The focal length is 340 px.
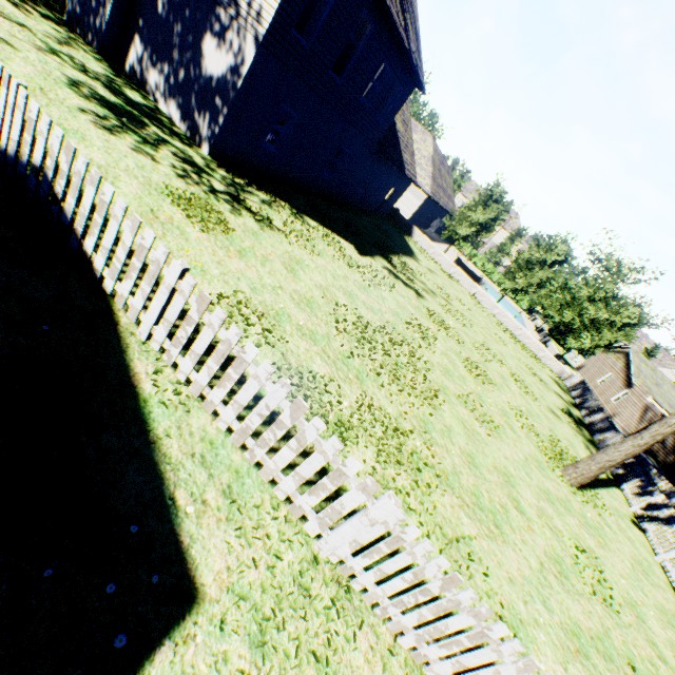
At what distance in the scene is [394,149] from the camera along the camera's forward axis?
21906mm

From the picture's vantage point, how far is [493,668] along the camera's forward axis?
3.35 meters

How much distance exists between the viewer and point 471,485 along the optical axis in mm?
7227

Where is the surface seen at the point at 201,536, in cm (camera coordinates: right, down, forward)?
(-134, 196, 333)

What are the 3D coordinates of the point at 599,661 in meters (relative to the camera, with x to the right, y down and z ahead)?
(4.54, 5.62, 5.84)

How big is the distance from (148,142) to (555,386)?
2603 cm

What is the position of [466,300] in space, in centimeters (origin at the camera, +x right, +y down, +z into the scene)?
(962, -279, 2512)

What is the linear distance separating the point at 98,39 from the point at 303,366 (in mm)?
13616

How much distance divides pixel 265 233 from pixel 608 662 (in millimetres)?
11697

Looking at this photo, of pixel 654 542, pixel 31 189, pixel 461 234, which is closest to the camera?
pixel 31 189

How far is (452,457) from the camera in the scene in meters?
7.56

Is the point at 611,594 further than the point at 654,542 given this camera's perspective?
No

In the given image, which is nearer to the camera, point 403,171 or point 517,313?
point 403,171

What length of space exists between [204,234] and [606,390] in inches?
1568

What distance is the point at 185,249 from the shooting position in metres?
6.59

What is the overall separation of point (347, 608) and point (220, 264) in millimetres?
6144

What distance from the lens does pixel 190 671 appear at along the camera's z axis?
8.65ft

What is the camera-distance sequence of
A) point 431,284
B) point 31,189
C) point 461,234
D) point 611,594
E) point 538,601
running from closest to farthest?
point 31,189 → point 538,601 → point 611,594 → point 431,284 → point 461,234

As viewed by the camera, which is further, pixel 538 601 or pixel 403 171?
pixel 403 171

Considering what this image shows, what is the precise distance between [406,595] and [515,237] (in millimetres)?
78045

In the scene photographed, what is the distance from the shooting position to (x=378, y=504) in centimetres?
349

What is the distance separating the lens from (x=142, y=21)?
435 inches

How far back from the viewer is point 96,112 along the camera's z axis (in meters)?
8.26
